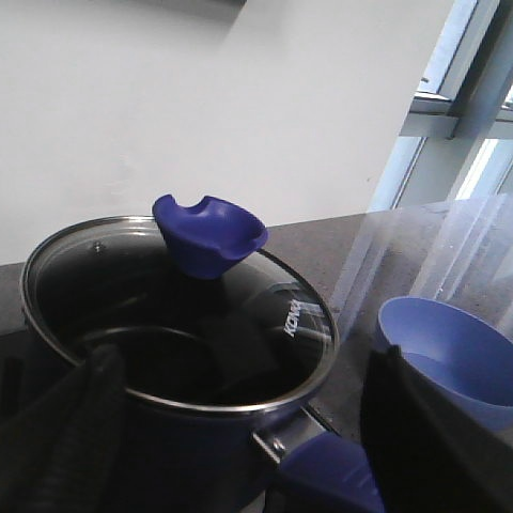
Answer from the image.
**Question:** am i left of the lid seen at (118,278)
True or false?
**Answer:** false

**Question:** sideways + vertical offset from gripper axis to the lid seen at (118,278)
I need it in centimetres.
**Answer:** left 7.8 cm, then down 6.9 cm

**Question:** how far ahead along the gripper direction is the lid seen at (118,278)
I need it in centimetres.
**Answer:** about 20.3 cm

